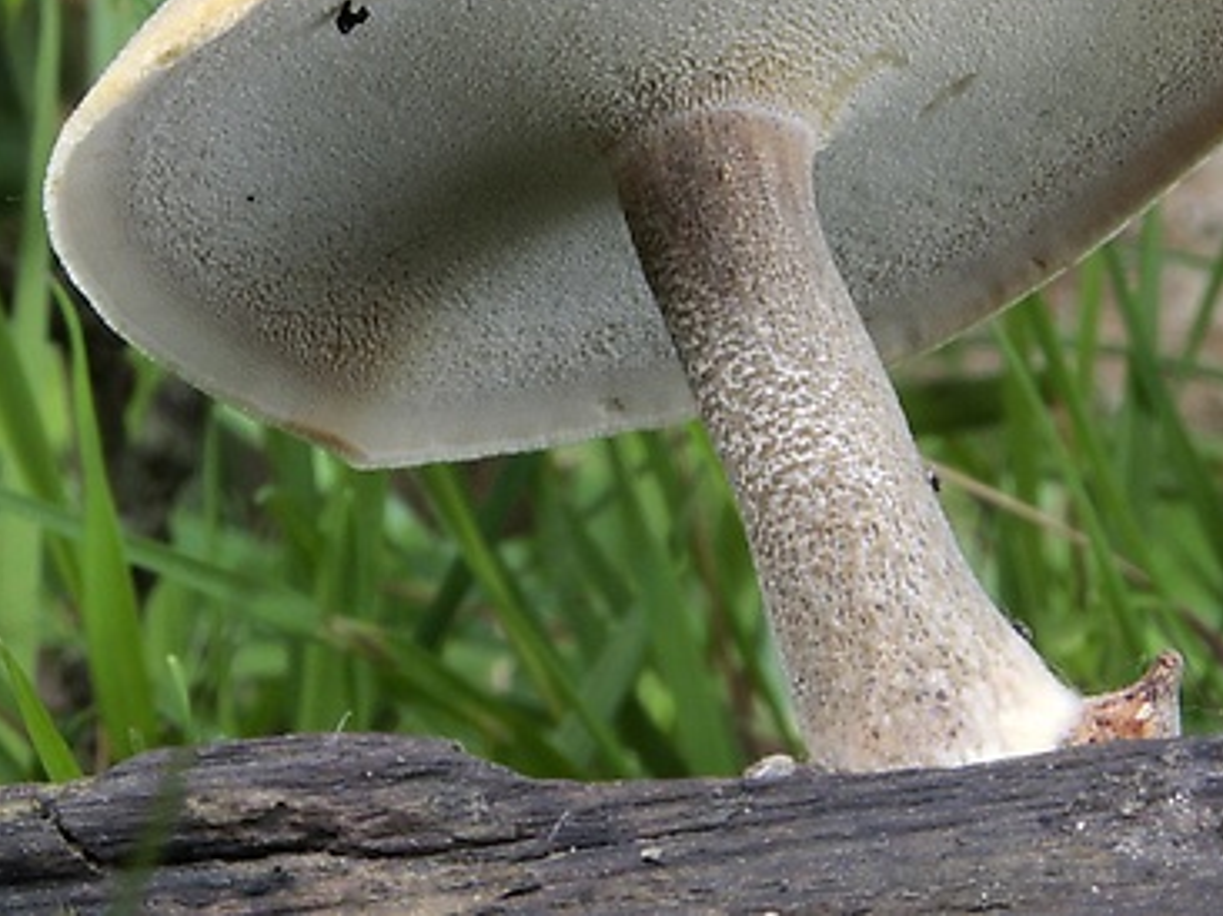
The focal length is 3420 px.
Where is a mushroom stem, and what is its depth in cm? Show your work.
Location: (827, 463)
Edge pixels: (673, 122), (960, 763)
Apparent size = √((960 - 673)² + (763 - 122)²) = 702 px
Real size ≈ 3.7 cm
Depth = focal length · real size / apparent size = 3420 · 3.7 / 702 = 18.0 cm
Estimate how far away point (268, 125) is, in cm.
18.7
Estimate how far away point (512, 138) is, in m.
0.194
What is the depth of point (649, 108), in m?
0.191
